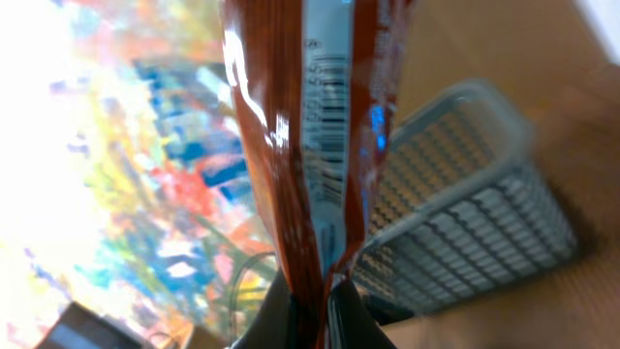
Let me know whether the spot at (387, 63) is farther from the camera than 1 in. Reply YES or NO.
YES
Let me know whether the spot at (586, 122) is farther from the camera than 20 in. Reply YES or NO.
YES
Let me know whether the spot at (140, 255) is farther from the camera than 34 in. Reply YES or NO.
YES
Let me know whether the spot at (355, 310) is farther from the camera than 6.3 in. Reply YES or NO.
NO
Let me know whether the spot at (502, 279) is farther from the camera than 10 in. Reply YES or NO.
YES
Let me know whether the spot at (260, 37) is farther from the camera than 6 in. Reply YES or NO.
NO
